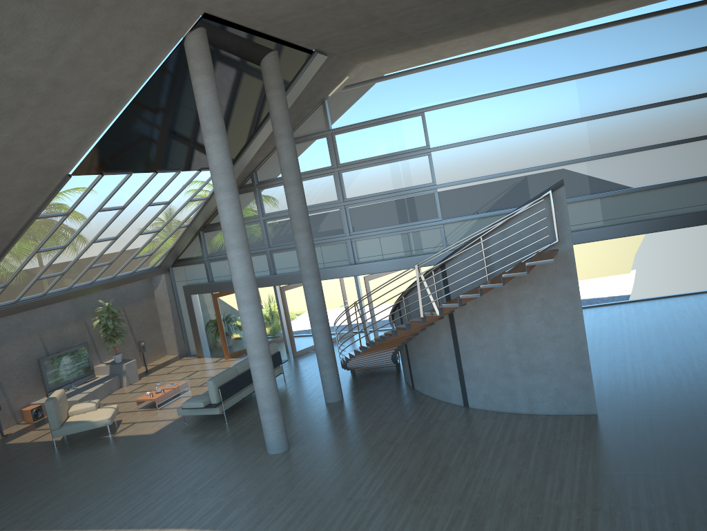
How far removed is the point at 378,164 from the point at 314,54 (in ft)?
11.3

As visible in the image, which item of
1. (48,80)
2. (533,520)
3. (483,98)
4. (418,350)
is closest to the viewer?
(533,520)

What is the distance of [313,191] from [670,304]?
937 centimetres

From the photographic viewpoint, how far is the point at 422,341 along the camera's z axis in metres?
11.4

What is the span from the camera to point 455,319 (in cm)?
1049

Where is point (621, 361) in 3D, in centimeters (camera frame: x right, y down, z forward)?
(508, 181, 1162)

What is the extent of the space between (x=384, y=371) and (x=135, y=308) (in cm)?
931

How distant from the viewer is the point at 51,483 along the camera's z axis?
422 inches

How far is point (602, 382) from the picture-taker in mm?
10690

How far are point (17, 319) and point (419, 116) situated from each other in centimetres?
1123

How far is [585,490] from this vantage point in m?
7.32

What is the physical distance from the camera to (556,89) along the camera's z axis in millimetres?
13979

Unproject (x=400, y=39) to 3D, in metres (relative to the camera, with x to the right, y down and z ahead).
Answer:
(1.01, -4.89, 13.23)

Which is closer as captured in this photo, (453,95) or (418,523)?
(418,523)

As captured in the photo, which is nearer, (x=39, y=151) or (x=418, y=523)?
(x=418, y=523)

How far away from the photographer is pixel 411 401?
1153cm

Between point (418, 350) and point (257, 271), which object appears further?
point (257, 271)

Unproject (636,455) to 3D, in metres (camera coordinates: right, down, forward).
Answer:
(3.67, 2.46, 7.94)

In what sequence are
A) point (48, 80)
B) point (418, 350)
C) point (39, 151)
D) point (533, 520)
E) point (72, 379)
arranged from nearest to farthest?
point (533, 520) → point (48, 80) → point (39, 151) → point (418, 350) → point (72, 379)

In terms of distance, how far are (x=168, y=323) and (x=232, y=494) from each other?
11.8 meters

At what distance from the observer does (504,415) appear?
10028 millimetres

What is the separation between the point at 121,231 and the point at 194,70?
6.18 metres

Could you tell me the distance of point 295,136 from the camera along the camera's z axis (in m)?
16.1
